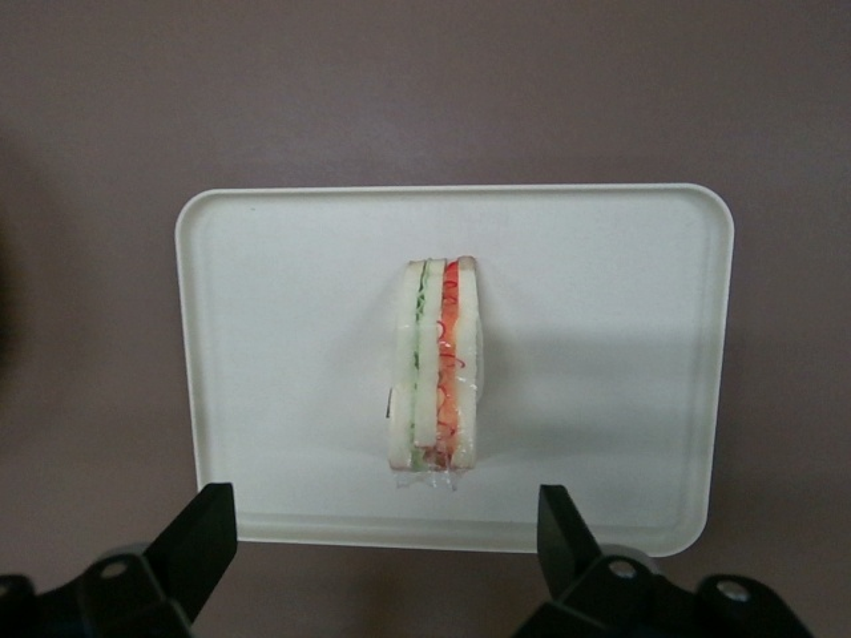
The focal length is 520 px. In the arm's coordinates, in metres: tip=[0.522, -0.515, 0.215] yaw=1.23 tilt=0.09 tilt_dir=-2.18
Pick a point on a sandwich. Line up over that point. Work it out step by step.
Sandwich: pixel (436, 367)
Spot straight below the gripper: (426, 383)
Gap right in the image ~ 0.005 m
Gap up in the image ~ 0.007 m
Image right, in the arm's axes = (cos(yaw), sin(yaw)) = (cos(1.23), sin(1.23)) = (0.334, 0.942)
Image up, in the arm's axes = (-sin(yaw), cos(yaw)) = (-0.942, 0.334)
Move = gap right * image right + gap up * image up = 0.005 * (0.334, 0.942) + 0.007 * (-0.942, 0.334) = (-0.005, 0.007) m
Goal = tip + move = (0.522, -0.515) + (-0.005, 0.007) = (0.517, -0.508) m
Length of the move = sqrt((-0.005)**2 + 0.007**2) = 0.009 m
Lined up already (within 0.02 m)? 0.009 < 0.02, so yes
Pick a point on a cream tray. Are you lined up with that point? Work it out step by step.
Cream tray: pixel (599, 331)
Spot straight below the gripper: (426, 383)
Gap right in the image ~ 0.114 m
Gap up in the image ~ 0.018 m
Image right, in the arm's axes = (cos(yaw), sin(yaw)) = (cos(1.23), sin(1.23)) = (0.334, 0.942)
Image up, in the arm's axes = (-sin(yaw), cos(yaw)) = (-0.942, 0.334)
Move = gap right * image right + gap up * image up = 0.114 * (0.334, 0.942) + 0.018 * (-0.942, 0.334) = (0.021, 0.113) m
Goal = tip + move = (0.522, -0.515) + (0.021, 0.113) = (0.543, -0.402) m
Length of the move = sqrt(0.021**2 + 0.113**2) = 0.115 m
Lined up (within 0.02 m)? 0.115 >= 0.02, so no
